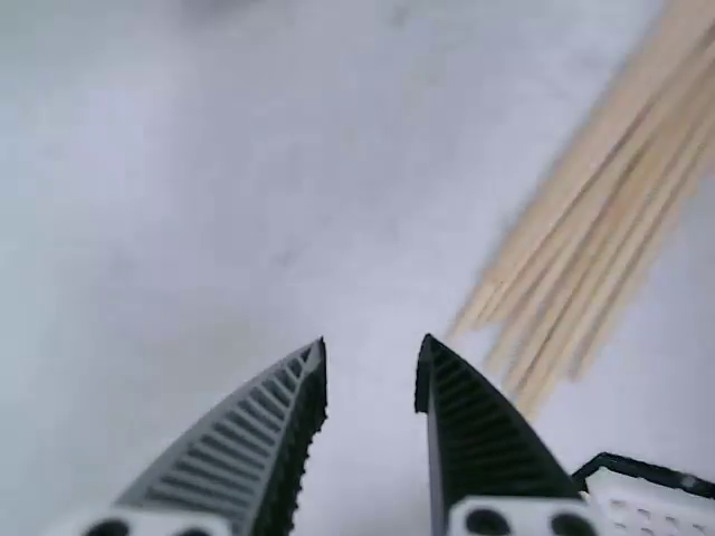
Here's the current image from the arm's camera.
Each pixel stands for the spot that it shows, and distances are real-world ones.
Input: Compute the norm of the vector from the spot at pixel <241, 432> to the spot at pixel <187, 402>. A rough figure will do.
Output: approximately 15 centimetres
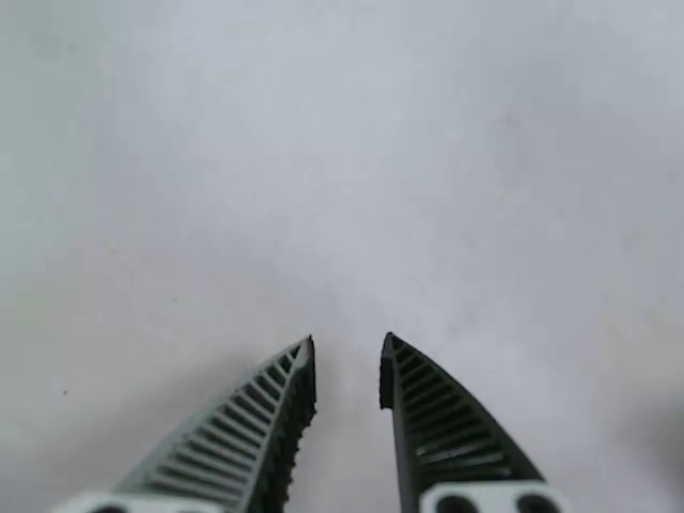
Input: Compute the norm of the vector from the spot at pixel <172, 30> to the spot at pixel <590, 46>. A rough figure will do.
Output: approximately 14 centimetres
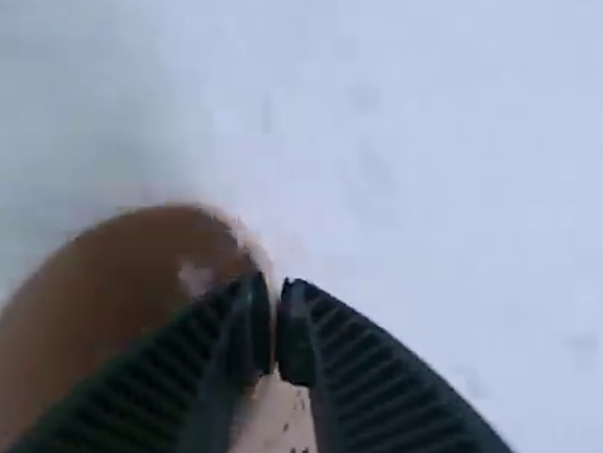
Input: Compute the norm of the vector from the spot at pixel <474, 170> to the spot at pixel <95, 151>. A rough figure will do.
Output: approximately 10 centimetres
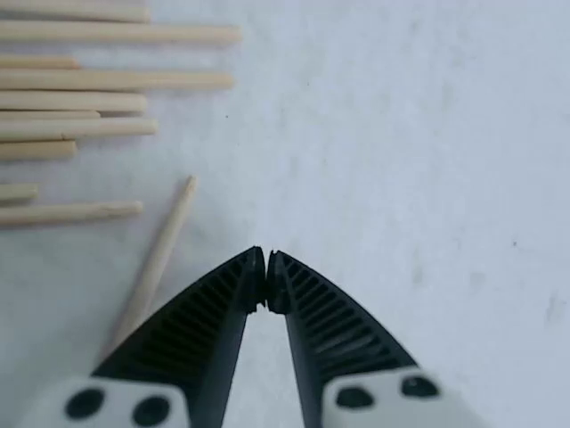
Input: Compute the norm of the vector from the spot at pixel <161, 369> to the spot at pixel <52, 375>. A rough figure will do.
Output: approximately 7 centimetres
